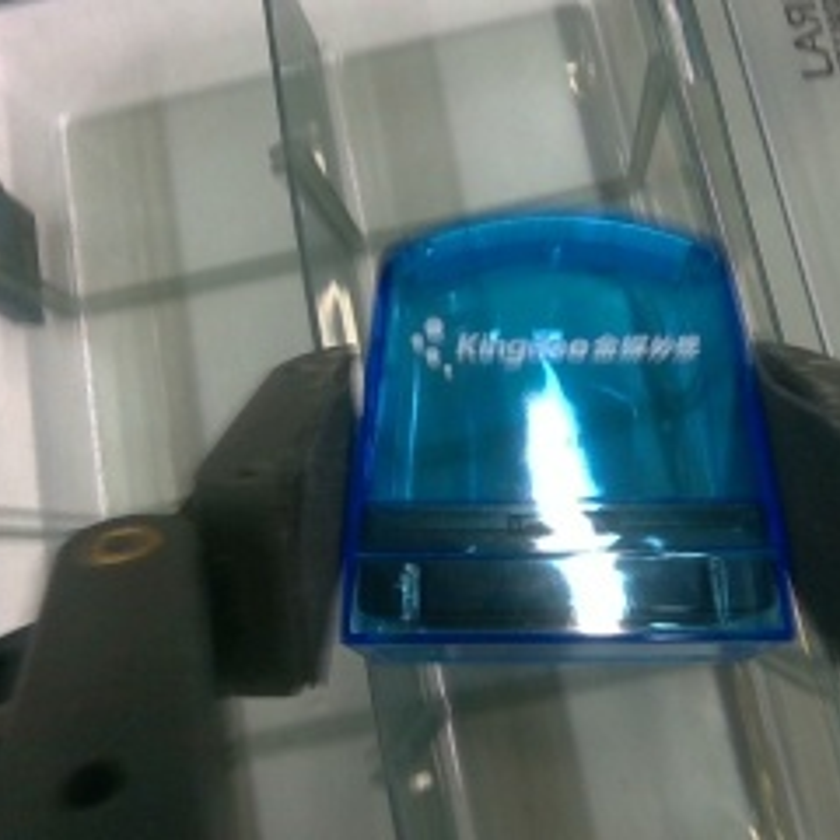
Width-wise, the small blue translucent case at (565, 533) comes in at 0.049 m.
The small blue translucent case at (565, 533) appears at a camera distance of 0.087 m.
